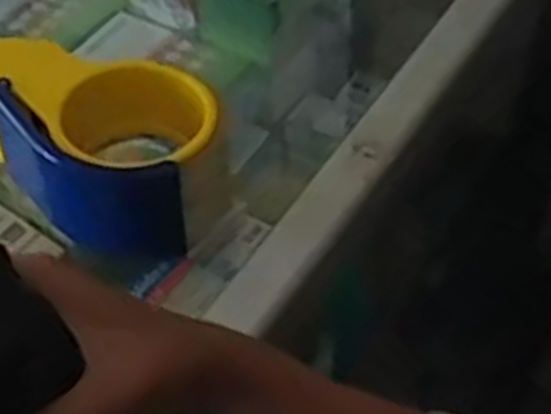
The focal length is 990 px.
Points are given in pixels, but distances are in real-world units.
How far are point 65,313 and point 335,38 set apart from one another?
439mm

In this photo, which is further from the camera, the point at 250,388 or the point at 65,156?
the point at 65,156

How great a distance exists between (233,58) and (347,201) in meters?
0.22

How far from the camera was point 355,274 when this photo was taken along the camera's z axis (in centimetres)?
90.8

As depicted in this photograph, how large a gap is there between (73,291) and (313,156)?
411 millimetres

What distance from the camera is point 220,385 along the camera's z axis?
0.36 meters

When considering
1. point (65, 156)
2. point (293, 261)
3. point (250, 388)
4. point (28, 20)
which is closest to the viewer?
point (250, 388)

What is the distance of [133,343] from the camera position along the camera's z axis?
0.34 meters

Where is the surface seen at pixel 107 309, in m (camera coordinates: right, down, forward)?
(-0.059, 0.036, 0.345)

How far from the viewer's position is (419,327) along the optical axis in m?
0.92

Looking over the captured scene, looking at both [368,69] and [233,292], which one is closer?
[233,292]

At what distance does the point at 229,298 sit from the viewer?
505 mm

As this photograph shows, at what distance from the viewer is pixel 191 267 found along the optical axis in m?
0.61

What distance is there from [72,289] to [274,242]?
17.4 cm

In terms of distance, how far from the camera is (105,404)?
1.047 feet

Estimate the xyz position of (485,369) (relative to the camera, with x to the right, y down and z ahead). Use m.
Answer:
(0.196, 0.152, 0.920)

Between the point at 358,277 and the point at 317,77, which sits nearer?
the point at 317,77

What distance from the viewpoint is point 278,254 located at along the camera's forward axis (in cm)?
49.9

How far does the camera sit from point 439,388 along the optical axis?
3.061 ft

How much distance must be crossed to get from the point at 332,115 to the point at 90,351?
1.460ft

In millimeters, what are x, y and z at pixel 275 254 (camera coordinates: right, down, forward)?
(0, 24, 499)

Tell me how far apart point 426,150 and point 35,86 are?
442mm

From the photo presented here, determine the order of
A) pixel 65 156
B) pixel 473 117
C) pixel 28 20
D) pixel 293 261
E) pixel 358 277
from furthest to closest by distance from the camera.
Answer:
pixel 358 277 → pixel 473 117 → pixel 28 20 → pixel 293 261 → pixel 65 156
